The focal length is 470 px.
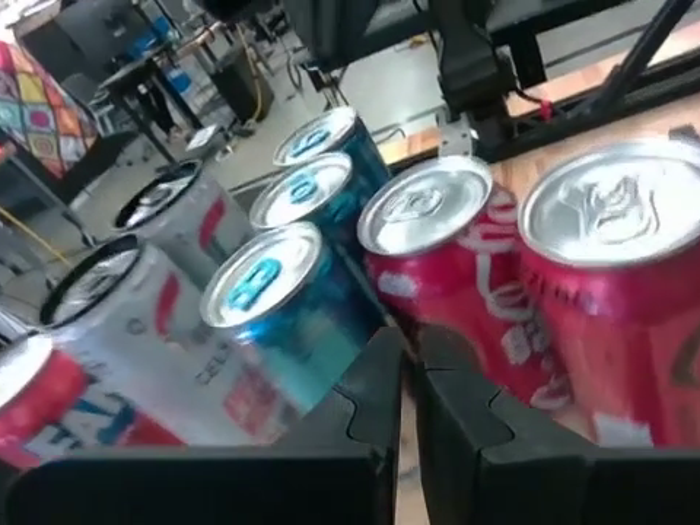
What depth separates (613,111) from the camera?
23.01 inches

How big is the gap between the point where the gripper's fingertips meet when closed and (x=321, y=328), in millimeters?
60

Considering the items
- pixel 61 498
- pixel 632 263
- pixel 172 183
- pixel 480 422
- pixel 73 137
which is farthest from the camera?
pixel 73 137

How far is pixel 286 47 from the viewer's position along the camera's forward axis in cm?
532.6

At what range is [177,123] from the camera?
14.690ft

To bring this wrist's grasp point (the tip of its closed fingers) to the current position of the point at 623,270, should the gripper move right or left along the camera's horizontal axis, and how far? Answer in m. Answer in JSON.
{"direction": "right", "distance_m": 0.057}

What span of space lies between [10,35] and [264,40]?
2.470 m

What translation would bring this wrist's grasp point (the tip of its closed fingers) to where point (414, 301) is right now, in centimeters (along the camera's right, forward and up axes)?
(1.1, 5.7, 0.7)

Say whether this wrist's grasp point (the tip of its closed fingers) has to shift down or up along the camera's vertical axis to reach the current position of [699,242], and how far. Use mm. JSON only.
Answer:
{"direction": "up", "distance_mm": 25}

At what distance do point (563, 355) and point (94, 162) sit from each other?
5.874 metres

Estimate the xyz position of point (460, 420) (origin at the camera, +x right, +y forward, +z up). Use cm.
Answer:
(1.5, 6.4, -2.2)

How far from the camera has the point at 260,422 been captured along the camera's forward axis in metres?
0.229

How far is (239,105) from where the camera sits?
434.2 cm

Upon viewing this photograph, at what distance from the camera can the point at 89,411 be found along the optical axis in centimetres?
25.1

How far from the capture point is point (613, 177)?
139 millimetres

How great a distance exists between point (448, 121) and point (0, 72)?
17.773ft

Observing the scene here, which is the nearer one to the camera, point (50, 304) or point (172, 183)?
point (50, 304)

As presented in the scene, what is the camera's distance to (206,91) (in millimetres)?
4811

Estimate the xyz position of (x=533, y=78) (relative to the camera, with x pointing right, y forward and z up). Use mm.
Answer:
(363, 929, 366)

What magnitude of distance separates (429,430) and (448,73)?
572 millimetres

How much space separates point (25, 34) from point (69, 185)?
139.6 centimetres

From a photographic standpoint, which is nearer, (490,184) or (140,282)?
(490,184)

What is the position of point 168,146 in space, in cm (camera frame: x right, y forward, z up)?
(-169.5, 444.0, 108.2)

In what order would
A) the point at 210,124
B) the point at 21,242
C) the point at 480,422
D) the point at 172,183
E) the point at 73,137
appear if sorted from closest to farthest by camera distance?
1. the point at 480,422
2. the point at 172,183
3. the point at 21,242
4. the point at 210,124
5. the point at 73,137

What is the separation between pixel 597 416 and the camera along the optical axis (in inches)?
6.34

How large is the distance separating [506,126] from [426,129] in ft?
0.670

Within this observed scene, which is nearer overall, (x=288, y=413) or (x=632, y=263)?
(x=632, y=263)
